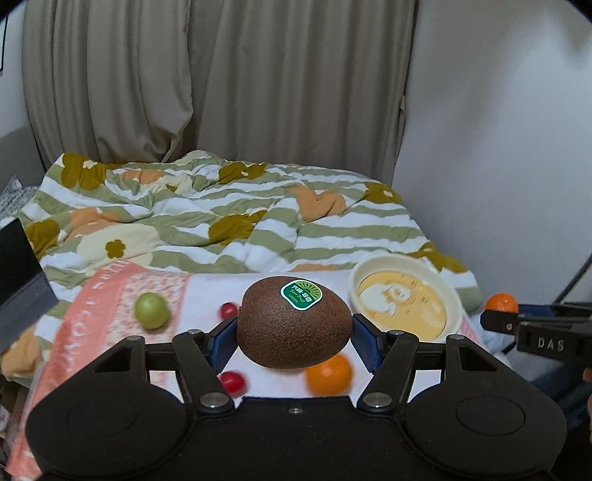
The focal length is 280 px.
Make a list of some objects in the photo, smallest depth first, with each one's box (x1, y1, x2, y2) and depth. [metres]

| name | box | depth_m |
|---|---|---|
| red cherry tomato | [219, 371, 247, 398] | 0.285 |
| green round fruit | [134, 292, 170, 330] | 0.330 |
| red cherry tomato | [219, 302, 239, 320] | 0.368 |
| yellow cartoon plate | [350, 254, 462, 342] | 0.453 |
| striped floral blanket | [16, 151, 481, 324] | 0.892 |
| beige curtain | [23, 0, 415, 184] | 1.192 |

